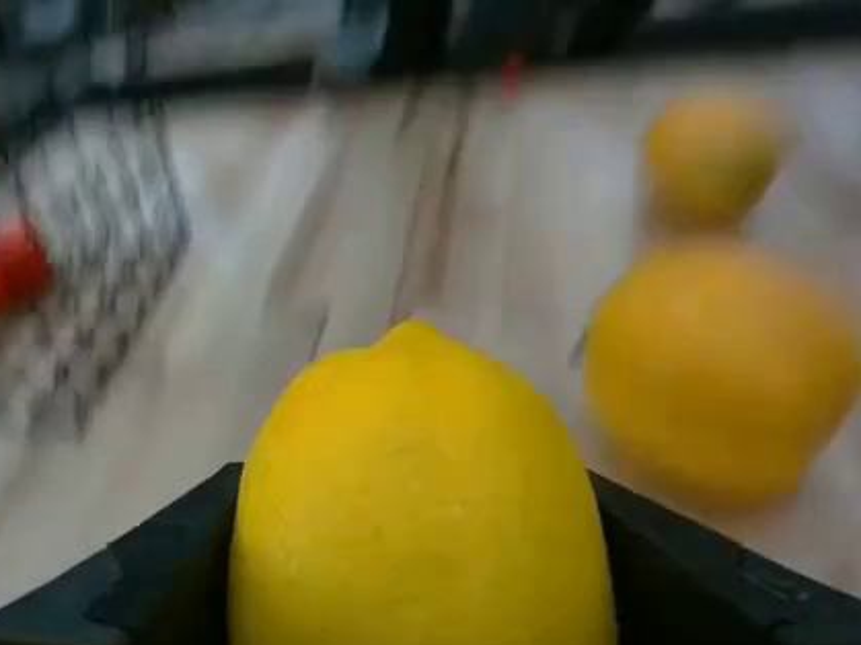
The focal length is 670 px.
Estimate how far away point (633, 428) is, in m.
0.228
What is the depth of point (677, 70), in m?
0.489
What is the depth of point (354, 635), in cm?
6.8
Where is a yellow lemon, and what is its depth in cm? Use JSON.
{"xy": [728, 356], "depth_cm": 20.2}
